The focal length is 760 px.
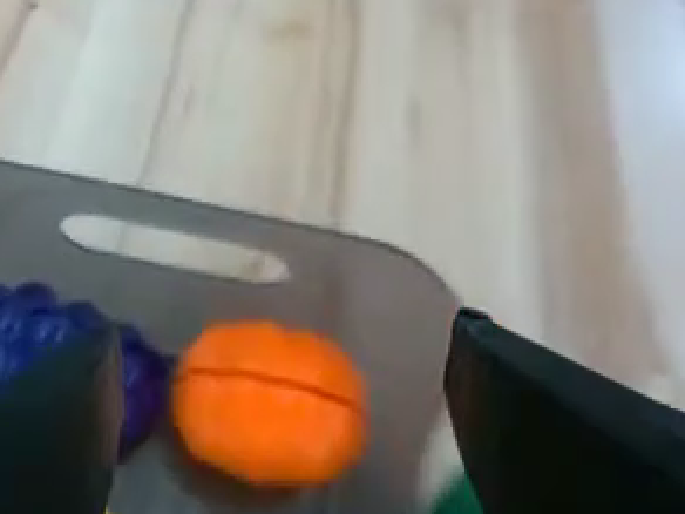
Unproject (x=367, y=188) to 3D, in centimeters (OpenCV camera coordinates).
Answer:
(0.8, -2.6, 28.8)

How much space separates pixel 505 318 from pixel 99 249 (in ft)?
0.495

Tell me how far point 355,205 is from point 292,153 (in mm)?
31

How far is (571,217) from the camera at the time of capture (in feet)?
1.016

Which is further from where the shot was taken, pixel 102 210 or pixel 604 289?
pixel 604 289

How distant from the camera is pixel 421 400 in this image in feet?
0.838

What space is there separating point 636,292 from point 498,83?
0.100 metres

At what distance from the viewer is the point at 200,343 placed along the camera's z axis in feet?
0.654

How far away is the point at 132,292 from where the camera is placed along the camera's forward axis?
198 millimetres

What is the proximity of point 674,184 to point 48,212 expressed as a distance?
257mm

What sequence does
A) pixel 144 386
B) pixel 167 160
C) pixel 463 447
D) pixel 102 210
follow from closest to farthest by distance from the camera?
1. pixel 463 447
2. pixel 102 210
3. pixel 144 386
4. pixel 167 160

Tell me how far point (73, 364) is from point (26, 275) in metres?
0.114

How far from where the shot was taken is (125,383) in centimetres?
19.3

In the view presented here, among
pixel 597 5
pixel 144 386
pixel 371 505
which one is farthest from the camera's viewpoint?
pixel 597 5

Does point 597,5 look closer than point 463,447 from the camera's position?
No

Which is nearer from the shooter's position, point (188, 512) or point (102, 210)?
point (102, 210)

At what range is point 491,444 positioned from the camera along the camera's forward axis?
9.7 cm

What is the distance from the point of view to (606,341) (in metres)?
0.288

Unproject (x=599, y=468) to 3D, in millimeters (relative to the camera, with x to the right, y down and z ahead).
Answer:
(23, 19, 76)

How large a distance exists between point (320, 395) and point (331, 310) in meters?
0.025

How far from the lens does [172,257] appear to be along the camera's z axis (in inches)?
7.63

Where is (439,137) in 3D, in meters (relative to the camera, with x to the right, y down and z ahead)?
(0.037, -0.048, 0.309)

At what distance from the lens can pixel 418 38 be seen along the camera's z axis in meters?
0.331
